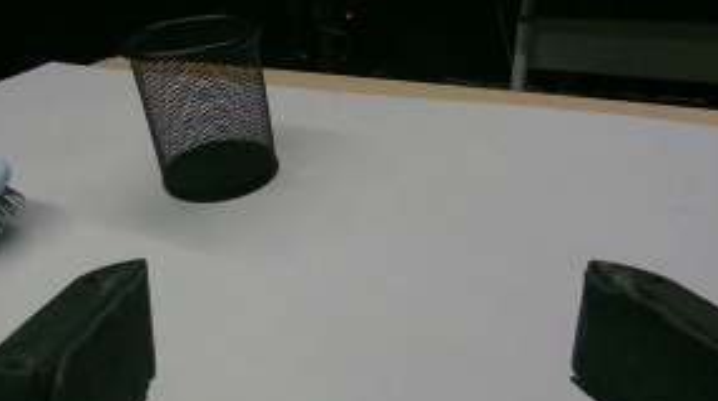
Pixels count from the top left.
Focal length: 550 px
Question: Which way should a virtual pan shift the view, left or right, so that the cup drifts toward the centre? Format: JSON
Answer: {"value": "left"}

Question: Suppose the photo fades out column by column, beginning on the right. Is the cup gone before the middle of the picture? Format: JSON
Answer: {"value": "no"}

